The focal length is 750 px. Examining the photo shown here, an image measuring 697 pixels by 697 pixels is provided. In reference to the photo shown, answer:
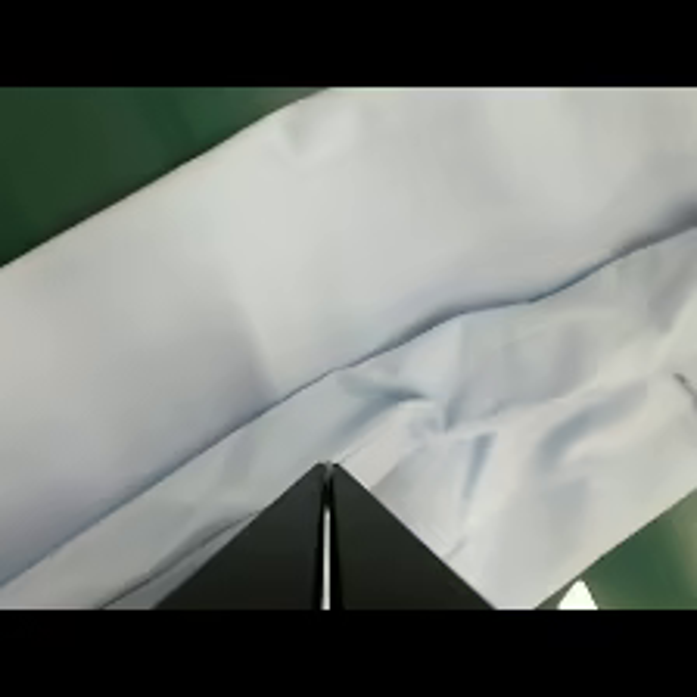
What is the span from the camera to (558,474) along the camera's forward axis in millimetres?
289

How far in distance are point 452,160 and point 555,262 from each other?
0.210 ft

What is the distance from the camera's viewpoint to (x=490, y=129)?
281 mm

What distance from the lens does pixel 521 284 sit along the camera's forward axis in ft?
0.97

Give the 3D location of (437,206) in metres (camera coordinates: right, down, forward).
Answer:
(0.041, -0.056, 0.272)

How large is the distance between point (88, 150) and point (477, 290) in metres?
0.15

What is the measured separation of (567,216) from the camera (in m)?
0.30

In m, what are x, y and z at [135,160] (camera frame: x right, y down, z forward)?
(-0.058, -0.061, 0.229)

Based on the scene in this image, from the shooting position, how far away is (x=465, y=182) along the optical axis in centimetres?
27.7

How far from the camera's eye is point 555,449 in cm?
28.8

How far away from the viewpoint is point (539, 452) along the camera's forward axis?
0.29 metres

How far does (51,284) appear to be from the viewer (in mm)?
222

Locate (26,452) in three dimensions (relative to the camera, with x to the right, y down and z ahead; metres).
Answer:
(-0.090, 0.028, 0.226)

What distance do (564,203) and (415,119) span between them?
2.98 inches

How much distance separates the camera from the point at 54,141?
21.9cm
